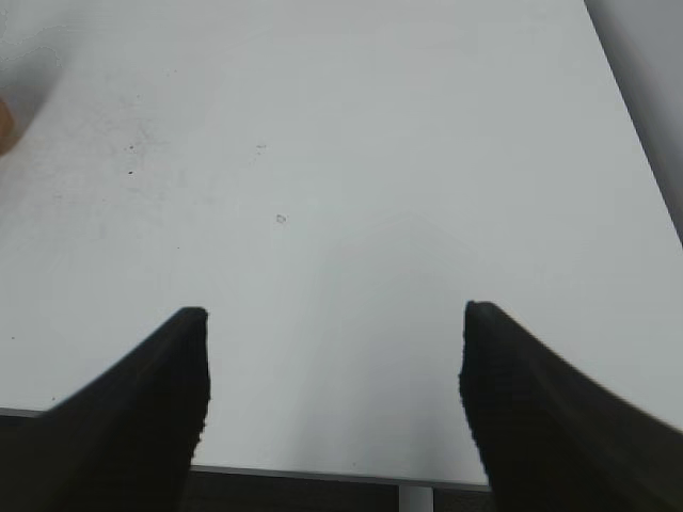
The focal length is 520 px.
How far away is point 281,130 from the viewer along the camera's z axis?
47.2 centimetres

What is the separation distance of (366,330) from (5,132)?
34.9 cm

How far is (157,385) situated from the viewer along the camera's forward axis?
0.290 ft

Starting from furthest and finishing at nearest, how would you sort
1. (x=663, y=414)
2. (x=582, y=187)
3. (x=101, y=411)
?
1. (x=582, y=187)
2. (x=663, y=414)
3. (x=101, y=411)

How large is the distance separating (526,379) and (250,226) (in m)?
0.34

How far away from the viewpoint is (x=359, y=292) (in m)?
0.38

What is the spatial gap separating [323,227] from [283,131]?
11.4cm

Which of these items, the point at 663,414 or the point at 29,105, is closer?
the point at 663,414

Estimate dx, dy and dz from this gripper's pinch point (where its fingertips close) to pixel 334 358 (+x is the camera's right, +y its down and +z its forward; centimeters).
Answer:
(-0.5, 5.5, 22.4)

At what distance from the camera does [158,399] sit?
0.09 meters

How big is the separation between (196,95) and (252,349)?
0.875 ft

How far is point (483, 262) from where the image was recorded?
39.4cm

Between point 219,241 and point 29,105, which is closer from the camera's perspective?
point 219,241

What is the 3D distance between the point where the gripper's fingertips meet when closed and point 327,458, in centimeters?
21.5

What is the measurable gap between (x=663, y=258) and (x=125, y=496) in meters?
0.42

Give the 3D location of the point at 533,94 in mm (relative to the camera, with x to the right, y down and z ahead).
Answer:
(184, -139, 513)

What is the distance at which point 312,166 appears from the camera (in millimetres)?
447

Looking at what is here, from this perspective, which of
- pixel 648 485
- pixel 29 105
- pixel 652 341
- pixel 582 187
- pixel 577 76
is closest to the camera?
pixel 648 485

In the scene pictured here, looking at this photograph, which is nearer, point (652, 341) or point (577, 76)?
point (652, 341)

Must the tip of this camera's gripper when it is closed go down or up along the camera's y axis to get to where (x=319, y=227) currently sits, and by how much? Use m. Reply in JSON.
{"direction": "up", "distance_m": 0.032}

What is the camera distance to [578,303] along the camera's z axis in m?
0.38

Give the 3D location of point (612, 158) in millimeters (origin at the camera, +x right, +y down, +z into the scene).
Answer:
(235, -69, 463)

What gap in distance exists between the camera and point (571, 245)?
40.5cm

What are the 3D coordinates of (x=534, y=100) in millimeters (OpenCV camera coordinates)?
(183, -131, 507)

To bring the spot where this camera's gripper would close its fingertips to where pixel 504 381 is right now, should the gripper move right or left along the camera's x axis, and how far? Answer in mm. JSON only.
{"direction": "right", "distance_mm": 30}

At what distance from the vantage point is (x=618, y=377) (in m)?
0.34

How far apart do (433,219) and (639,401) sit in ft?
0.61
